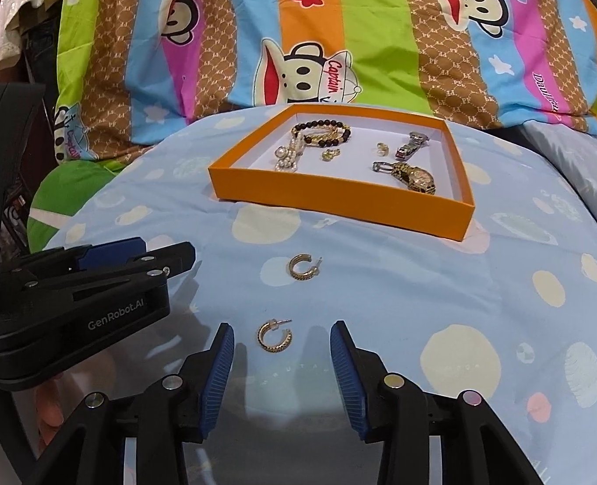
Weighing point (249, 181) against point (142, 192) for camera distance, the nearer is point (249, 181).
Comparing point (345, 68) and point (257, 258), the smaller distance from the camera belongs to point (257, 258).
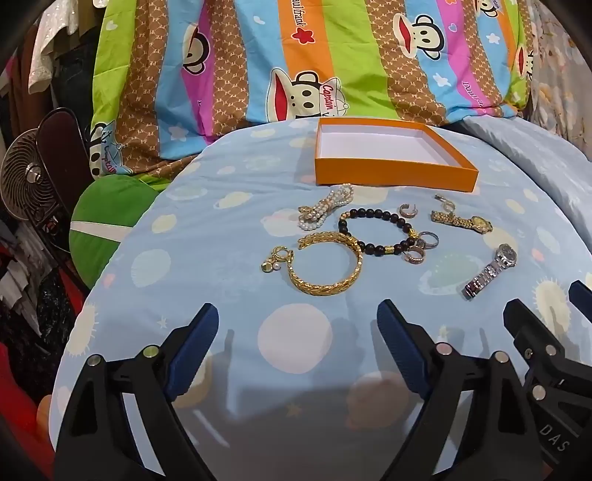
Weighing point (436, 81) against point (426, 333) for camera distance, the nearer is point (426, 333).
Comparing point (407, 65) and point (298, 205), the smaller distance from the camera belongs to point (298, 205).
